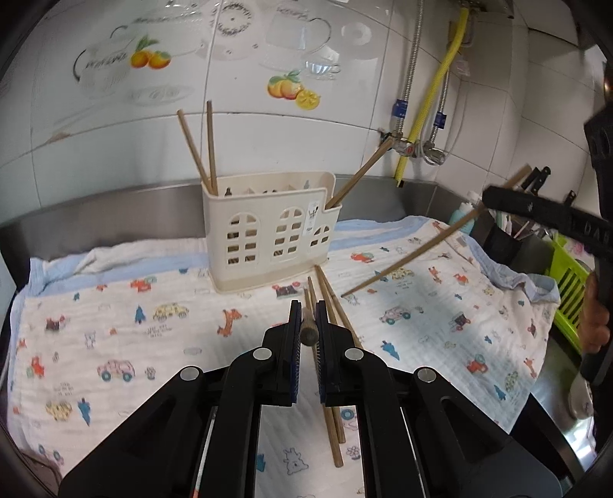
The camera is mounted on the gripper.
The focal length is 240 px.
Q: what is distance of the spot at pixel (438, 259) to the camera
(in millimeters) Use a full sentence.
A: The spot at pixel (438, 259) is at a depth of 469 millimetres.
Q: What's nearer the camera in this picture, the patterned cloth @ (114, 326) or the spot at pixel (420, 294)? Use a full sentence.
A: Checking the patterned cloth @ (114, 326) against the spot at pixel (420, 294), the one with less depth is the patterned cloth @ (114, 326).
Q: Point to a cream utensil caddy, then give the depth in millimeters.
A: (267, 229), 283 millimetres
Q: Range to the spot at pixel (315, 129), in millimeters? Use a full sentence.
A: The estimated depth of the spot at pixel (315, 129) from the camera is 396 millimetres.
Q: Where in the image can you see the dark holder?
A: (502, 241)
